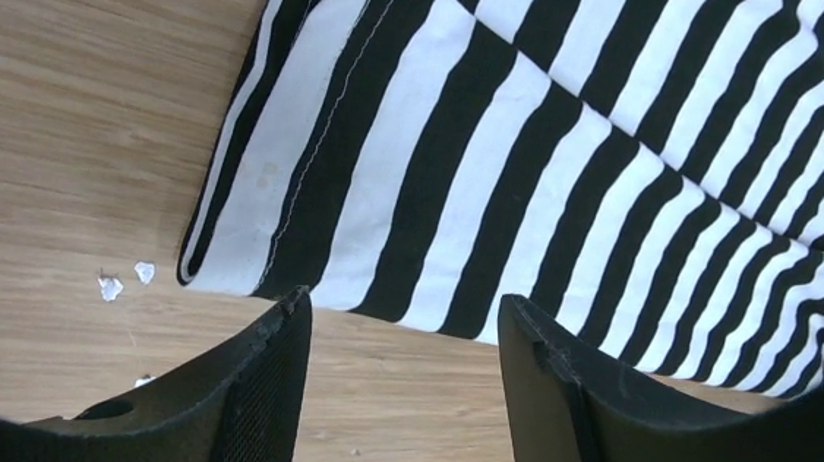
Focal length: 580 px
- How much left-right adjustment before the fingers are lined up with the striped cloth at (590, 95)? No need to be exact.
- right: 0.07 m
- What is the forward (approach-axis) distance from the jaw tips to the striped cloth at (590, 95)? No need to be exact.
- about 0.10 m
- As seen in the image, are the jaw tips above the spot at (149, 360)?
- yes
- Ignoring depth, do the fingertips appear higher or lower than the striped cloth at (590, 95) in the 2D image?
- lower
